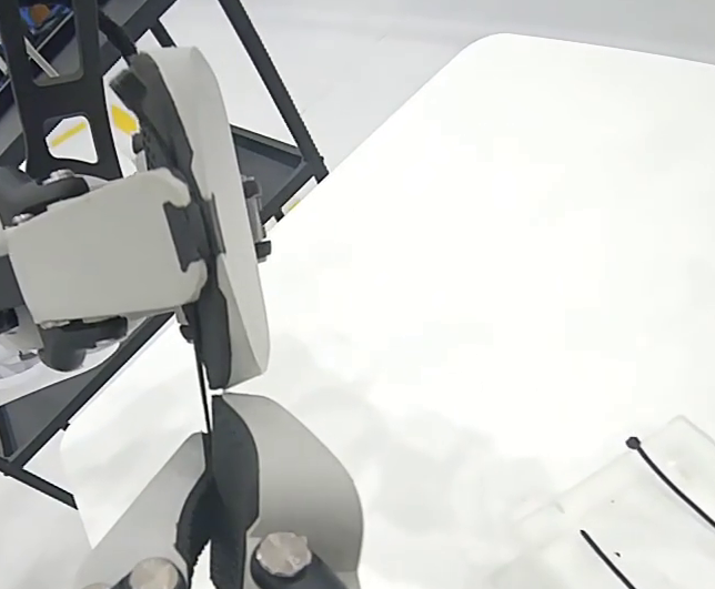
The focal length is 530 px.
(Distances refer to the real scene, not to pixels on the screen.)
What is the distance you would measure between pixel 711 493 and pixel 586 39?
5.451ft

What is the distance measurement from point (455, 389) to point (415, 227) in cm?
15.7

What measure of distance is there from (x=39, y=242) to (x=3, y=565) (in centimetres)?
159.7

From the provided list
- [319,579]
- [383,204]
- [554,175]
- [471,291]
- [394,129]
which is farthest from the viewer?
[394,129]

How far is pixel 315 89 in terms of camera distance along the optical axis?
2146 mm

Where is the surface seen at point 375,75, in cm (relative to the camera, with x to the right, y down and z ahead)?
(4.7, -72.3, 202.0)

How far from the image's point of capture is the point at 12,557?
1.197 m

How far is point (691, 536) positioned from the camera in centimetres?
27.2

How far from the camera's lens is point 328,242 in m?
0.501

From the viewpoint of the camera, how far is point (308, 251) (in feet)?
1.653

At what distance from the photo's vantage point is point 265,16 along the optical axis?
2.783 m

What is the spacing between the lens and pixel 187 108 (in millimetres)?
93

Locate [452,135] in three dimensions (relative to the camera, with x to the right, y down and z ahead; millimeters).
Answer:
(79, -134, 530)

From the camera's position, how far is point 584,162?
0.452m

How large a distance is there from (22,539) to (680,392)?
1.541m

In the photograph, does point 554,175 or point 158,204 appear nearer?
point 158,204

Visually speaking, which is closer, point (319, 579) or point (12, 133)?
point (319, 579)
